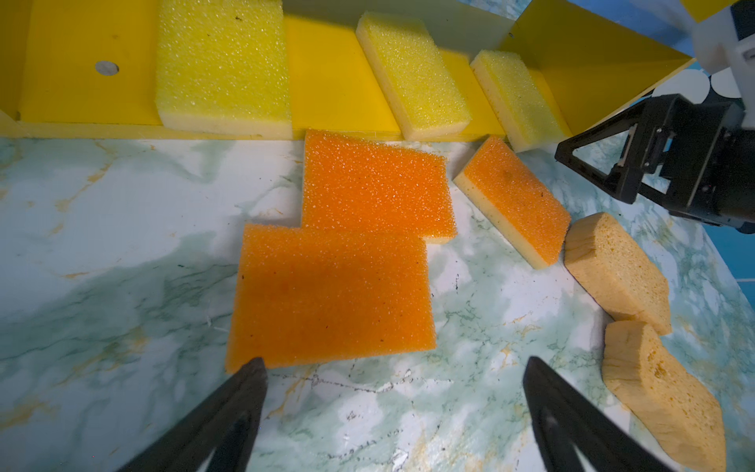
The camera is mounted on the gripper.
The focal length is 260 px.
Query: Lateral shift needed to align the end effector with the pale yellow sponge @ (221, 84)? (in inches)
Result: left: 3.9
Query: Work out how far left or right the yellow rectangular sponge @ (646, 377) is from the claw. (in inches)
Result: right: 8.5
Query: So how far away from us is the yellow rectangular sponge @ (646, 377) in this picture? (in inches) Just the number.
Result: 8.8
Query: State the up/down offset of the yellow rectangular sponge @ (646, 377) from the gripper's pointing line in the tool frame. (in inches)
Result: down: 4.9
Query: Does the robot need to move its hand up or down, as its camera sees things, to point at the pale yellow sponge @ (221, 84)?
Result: up
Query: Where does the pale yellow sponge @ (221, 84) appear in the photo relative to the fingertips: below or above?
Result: above
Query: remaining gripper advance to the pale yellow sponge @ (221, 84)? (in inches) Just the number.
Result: 4.4
